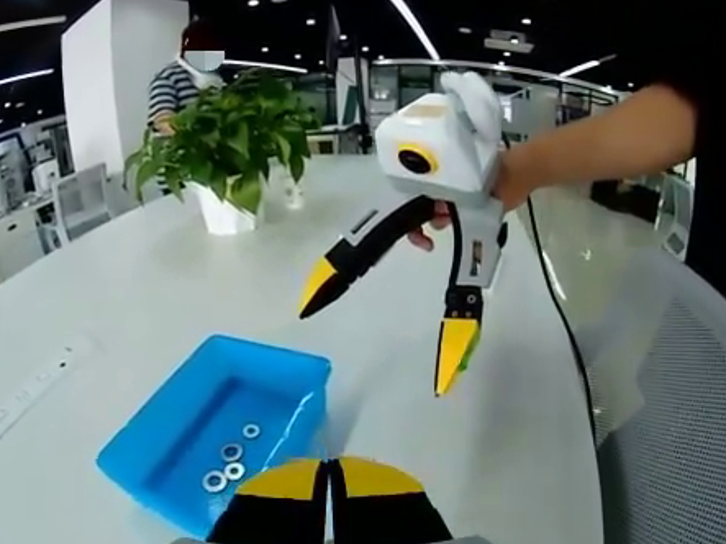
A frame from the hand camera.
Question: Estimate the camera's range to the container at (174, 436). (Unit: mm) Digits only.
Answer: 234

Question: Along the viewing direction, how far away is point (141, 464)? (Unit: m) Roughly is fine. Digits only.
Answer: 0.20

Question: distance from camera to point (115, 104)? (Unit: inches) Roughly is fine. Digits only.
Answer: 84

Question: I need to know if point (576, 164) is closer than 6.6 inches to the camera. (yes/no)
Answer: No

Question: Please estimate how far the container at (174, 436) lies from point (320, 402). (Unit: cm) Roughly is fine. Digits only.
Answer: 13

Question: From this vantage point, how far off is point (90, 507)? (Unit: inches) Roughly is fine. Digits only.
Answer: 6

